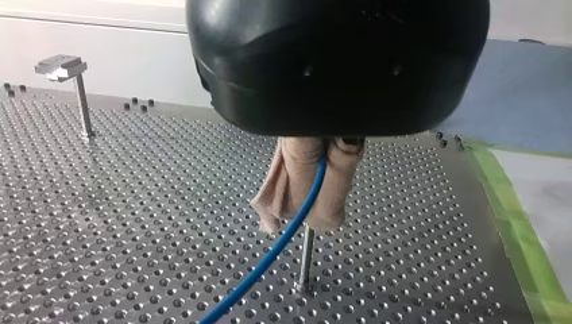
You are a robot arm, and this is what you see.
Weighing the thin post seen at (305,259) against the perforated table seen at (134,223) for camera distance, the nearer is the thin post.
The camera depth at the surface at (108,14) is 44.5 inches.
From the camera's viewpoint, the closer of the surface at (521,92) and the surface at (374,307) is the surface at (374,307).
Given the surface at (189,116) and the surface at (239,155), the farther one from the lens is the surface at (189,116).
The surface at (105,262) lies at roughly 14.8 inches from the camera.
The z-distance from the camera to the surface at (95,166) is 20.4 inches.
